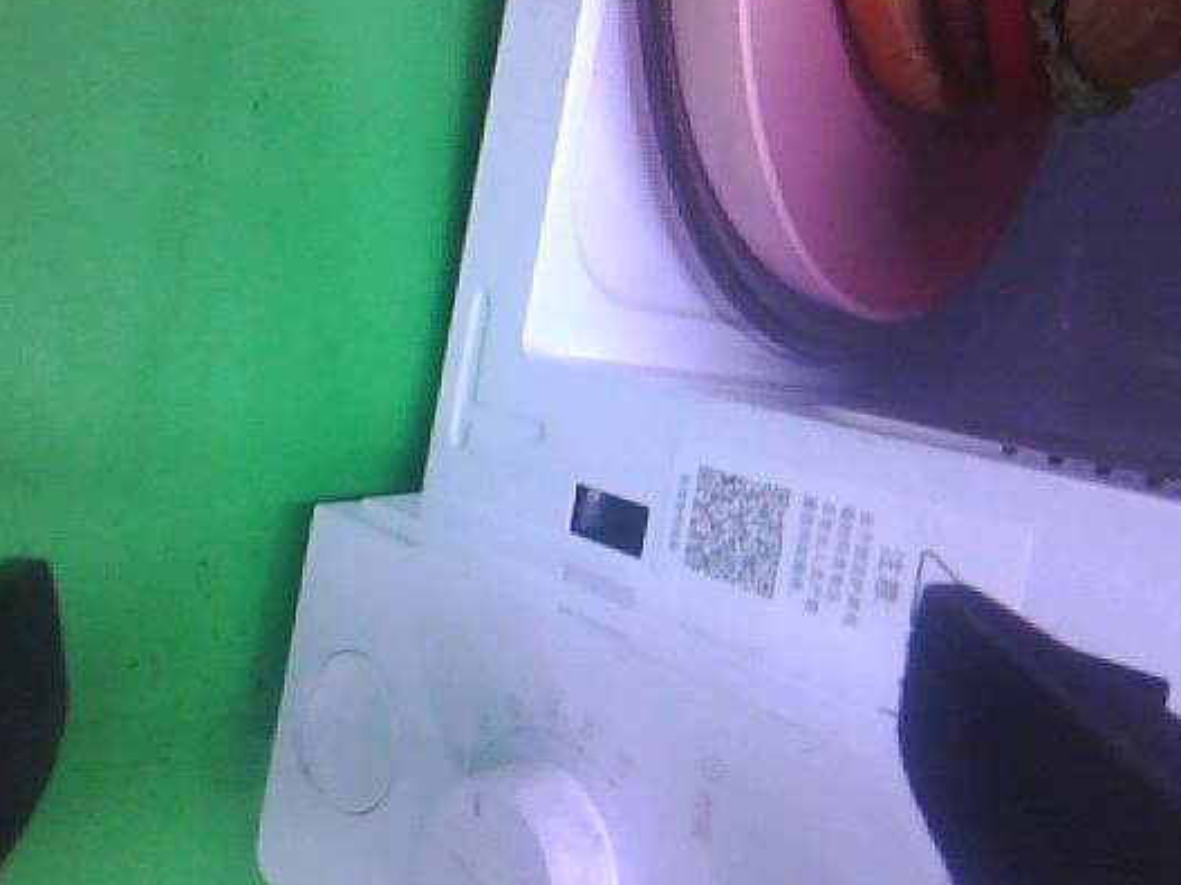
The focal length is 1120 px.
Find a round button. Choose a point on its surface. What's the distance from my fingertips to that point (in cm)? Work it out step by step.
Where the fingertips would meet: at (501, 650), depth ≈ 12.0 cm
Round button: at (350, 724), depth ≈ 26.7 cm
Ahead = object depth − fingertip depth = 26.7 − 12.0 = 14.7 cm
Right of the fingertips ≈ -3.5 cm
Down from the fingertips ≈ 5.5 cm
Distance = √(ahead² + right² + down²) = √(14.7² + (-3.5)² + 5.5²) = 16.1 cm
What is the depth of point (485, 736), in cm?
23.4
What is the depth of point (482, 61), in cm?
30.6
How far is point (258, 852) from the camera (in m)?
0.288
